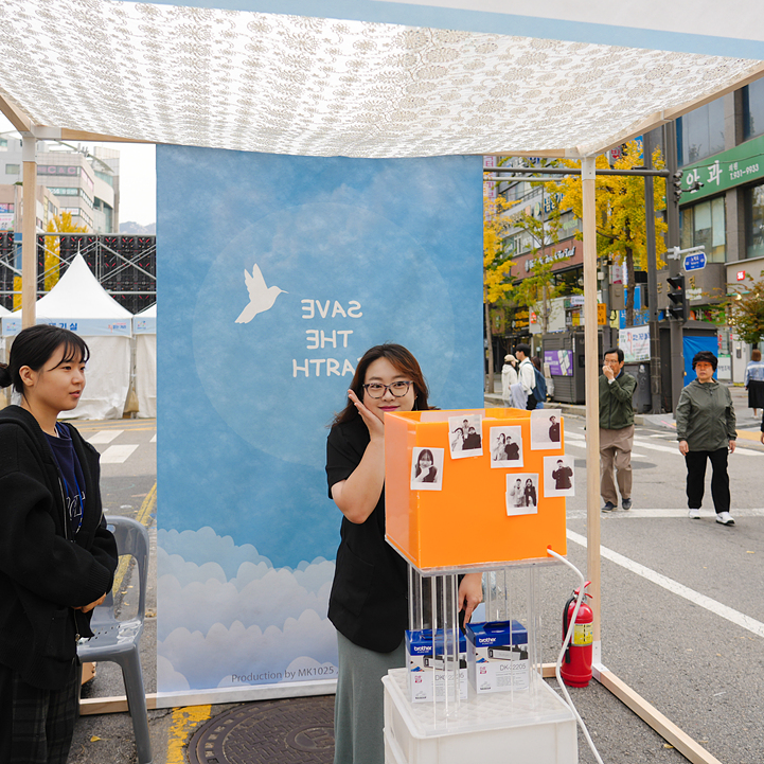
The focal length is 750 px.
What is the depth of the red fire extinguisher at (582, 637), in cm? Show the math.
Endpoints: (574, 597), (573, 687)
True size ~ 33.0 cm
Size in pixels = sqrt((574 - 573)**2 + (687 - 597)**2) = 90 px
Depth = focal length * true size / size in pixels = 750 * 33.0 / 90 = 275.0 cm
